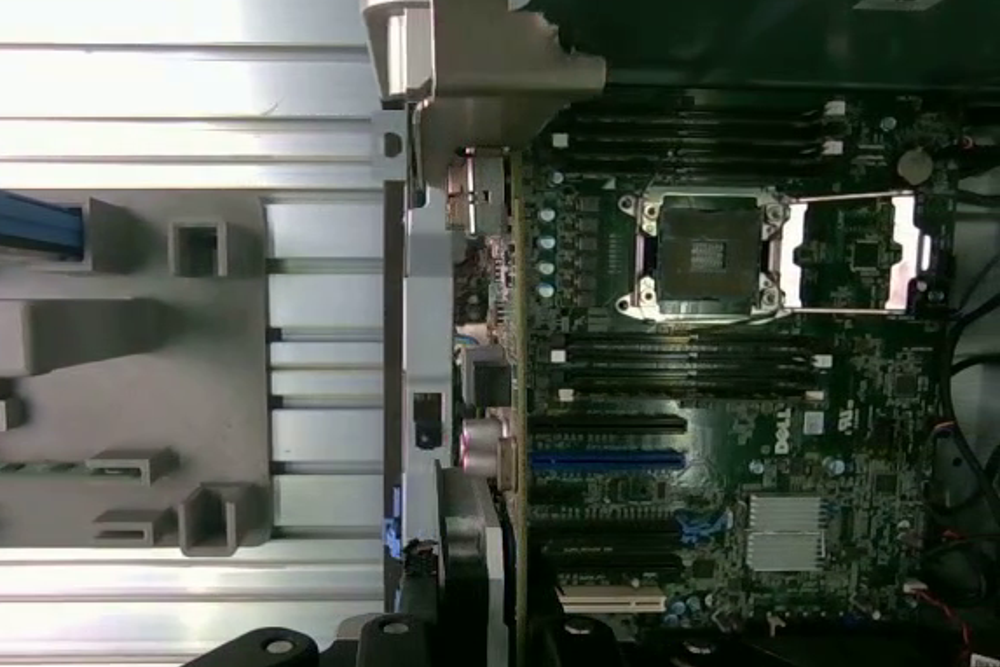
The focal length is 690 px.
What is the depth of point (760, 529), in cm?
39.6
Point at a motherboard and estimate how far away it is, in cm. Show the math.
Location: (718, 295)
Edge pixels: (716, 626), (728, 93)
Span in the image = √((728 − 716)² + (626 − 93)²) = 533 px
True span ≈ 30.5 cm
Distance = focal length × true span / span in the image = 690 × 30.5 / 533 = 39.5 cm
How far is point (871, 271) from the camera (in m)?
0.386
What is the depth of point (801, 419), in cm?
39.5
